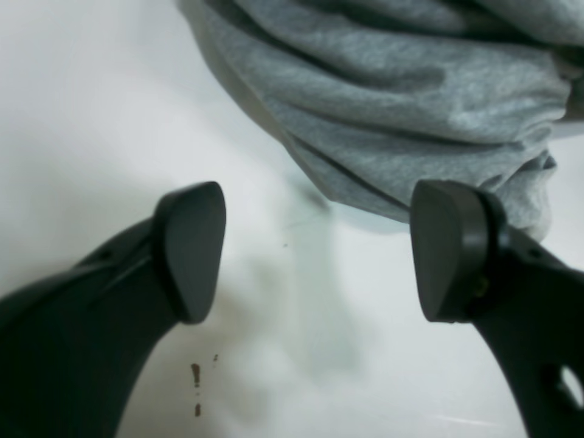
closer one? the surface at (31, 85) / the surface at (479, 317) surface at (479, 317)
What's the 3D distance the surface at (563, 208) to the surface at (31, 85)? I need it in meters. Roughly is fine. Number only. 0.34
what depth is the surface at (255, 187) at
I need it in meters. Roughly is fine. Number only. 0.19
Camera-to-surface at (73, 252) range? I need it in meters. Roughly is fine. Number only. 0.19
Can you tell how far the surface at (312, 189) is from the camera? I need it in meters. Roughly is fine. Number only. 0.19
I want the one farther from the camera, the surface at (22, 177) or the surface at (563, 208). surface at (22, 177)
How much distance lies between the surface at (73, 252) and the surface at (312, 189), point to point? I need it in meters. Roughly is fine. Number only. 0.14
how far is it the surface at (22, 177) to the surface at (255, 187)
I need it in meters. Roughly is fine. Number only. 0.14
